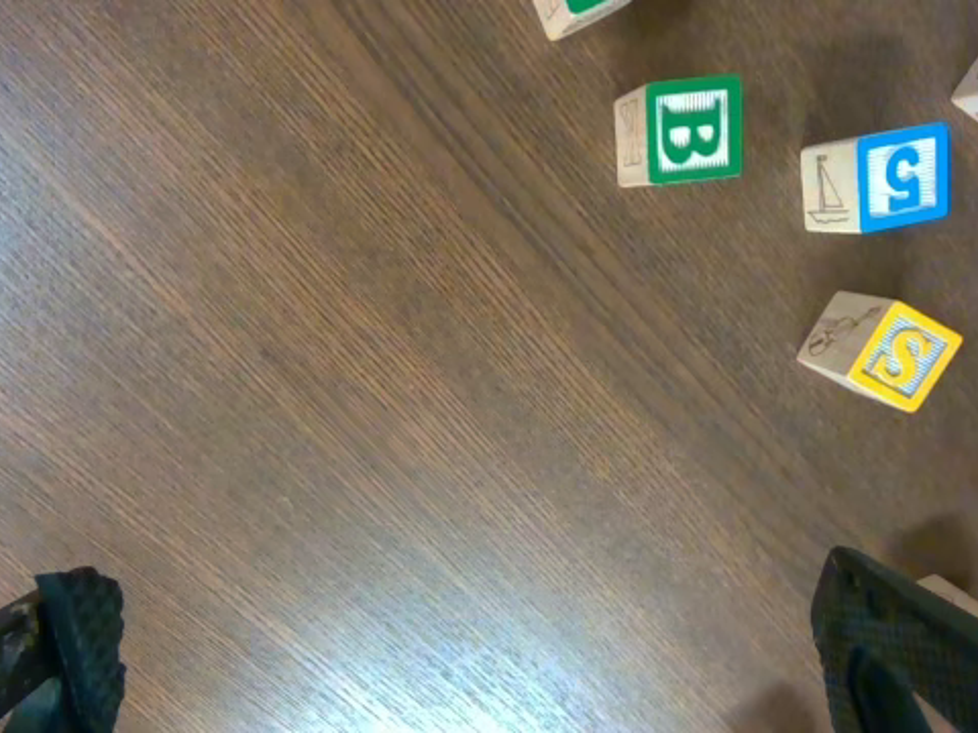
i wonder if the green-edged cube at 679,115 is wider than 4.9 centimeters no
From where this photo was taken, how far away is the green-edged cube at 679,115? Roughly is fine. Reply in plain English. It's roughly 20 centimeters from the lens.
